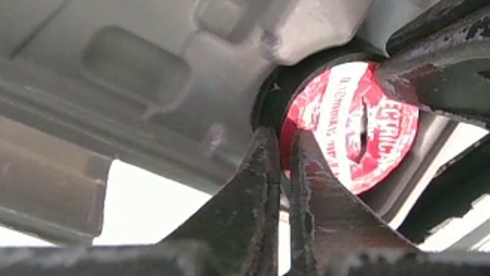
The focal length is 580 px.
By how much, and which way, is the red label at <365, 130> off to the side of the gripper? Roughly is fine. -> Roughly 0.02 meters to the right for the red label at <365, 130>.
